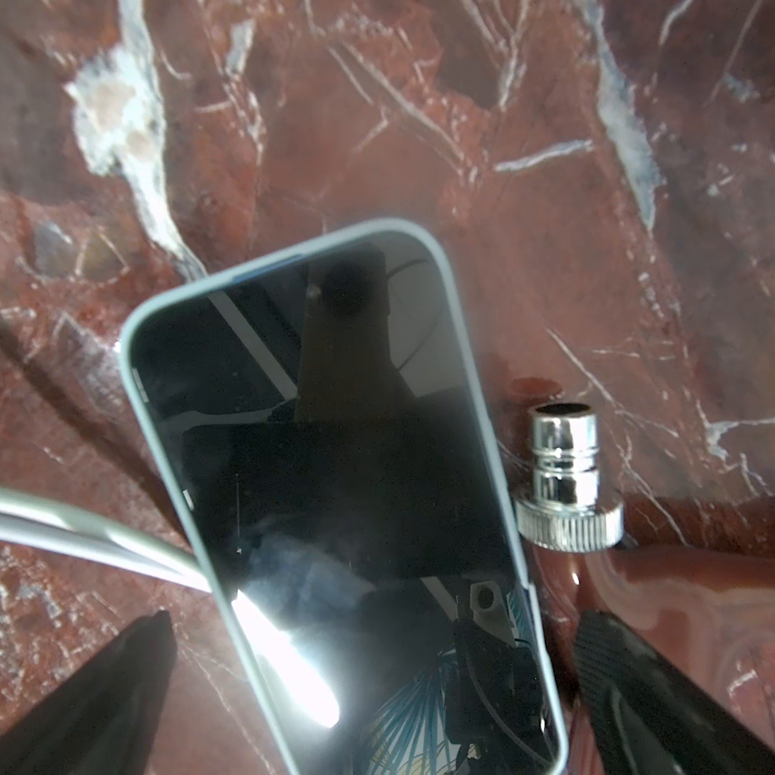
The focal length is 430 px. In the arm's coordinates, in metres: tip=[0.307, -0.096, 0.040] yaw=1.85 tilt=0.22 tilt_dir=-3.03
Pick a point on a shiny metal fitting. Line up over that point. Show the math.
Shiny metal fitting: at (562, 476)
Where the gripper would land: (371, 588)
Offset right in the picture: about 0.043 m
Offset up in the picture: about 0.029 m
Picture right, in the arm's axes = (cos(yaw), sin(yaw)) = (cos(1.85), sin(1.85)) = (-0.276, 0.961)
Picture up, in the arm's axes = (-sin(yaw), cos(yaw)) = (-0.961, -0.276)
Move = offset right * picture right + offset up * picture up = 0.043 * (-0.276, 0.961) + 0.029 * (-0.961, -0.276) = (-0.040, 0.033) m
Target = tip + move = (0.307, -0.096) + (-0.040, 0.033) = (0.267, -0.063) m
Length of the move = sqrt((-0.040)^2 + 0.033^2) = 0.052 m
Lined up to begin with (within 0.02 m)? 0.052 >= 0.02, so no
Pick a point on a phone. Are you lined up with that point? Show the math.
Phone: at (343, 483)
Where the gripper would land: (371, 588)
Offset right in the picture: about -0.006 m
Offset up in the picture: about 0.026 m
Picture right, in the arm's axes = (cos(yaw), sin(yaw)) = (cos(1.85), sin(1.85)) = (-0.276, 0.961)
Picture up, in the arm's axes = (-sin(yaw), cos(yaw)) = (-0.961, -0.276)
Move = offset right * picture right + offset up * picture up = -0.006 * (-0.276, 0.961) + 0.026 * (-0.961, -0.276) = (-0.023, -0.013) m
Target = tip + move = (0.307, -0.096) + (-0.023, -0.013) = (0.284, -0.109) m
Length of the move = sqrt((-0.023)^2 + (-0.013)^2) = 0.026 m
Lined up (within 0.02 m)? 0.026 >= 0.02, so no
